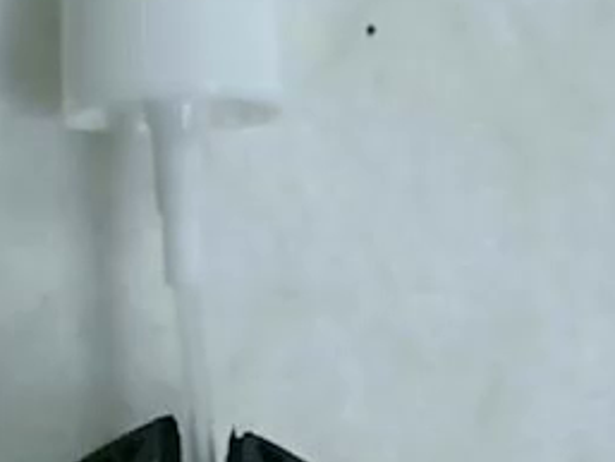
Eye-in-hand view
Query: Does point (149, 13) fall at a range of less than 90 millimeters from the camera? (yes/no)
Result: No
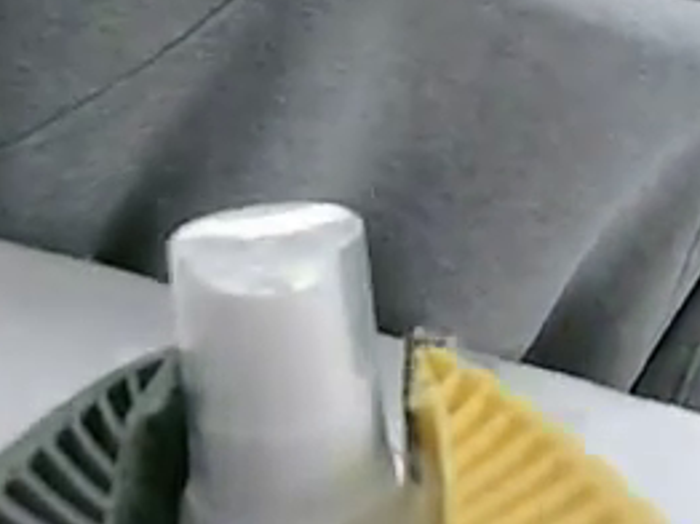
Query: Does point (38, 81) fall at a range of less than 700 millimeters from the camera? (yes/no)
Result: Yes
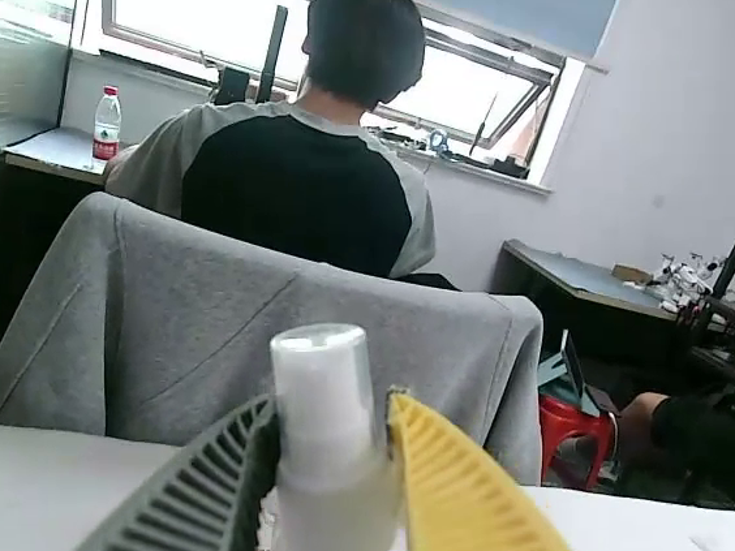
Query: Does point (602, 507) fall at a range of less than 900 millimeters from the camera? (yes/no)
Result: Yes
